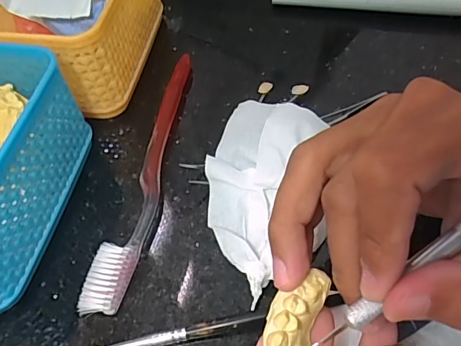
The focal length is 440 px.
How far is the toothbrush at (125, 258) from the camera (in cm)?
26.6
